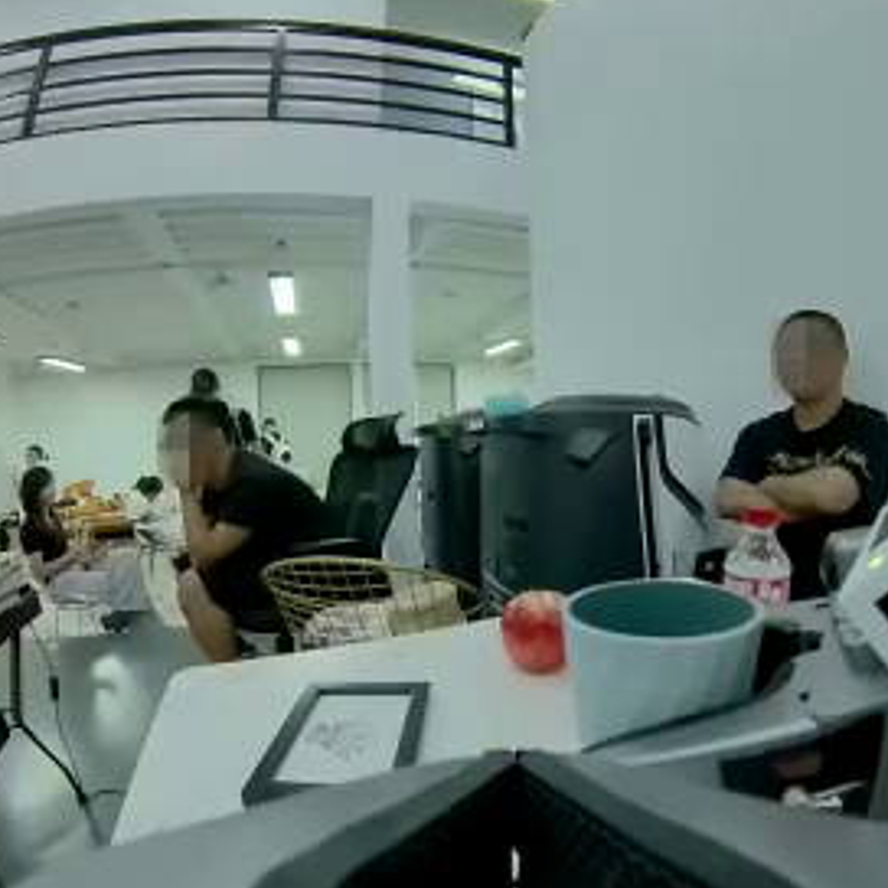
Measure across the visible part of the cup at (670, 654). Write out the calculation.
Actual size ≈ 7.0 cm
Opposite edges: (571, 670), (761, 641)
Size in the image = √((761 - 571)² + (670 - 641)²) = 192 px
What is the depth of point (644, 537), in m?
1.429
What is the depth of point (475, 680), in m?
0.457
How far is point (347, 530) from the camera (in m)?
1.848
